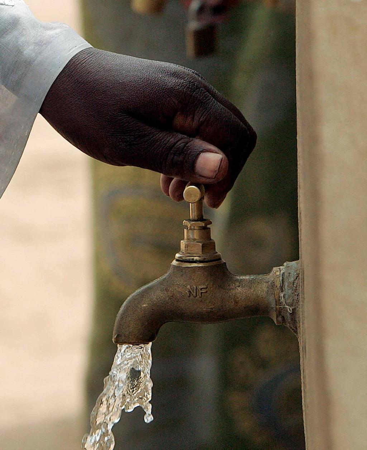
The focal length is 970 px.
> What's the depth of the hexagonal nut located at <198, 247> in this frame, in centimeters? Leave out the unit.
57.6
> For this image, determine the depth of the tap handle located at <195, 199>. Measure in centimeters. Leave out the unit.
56.8
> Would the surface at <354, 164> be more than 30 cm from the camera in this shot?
yes
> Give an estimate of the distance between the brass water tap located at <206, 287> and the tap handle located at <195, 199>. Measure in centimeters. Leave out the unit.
5.2
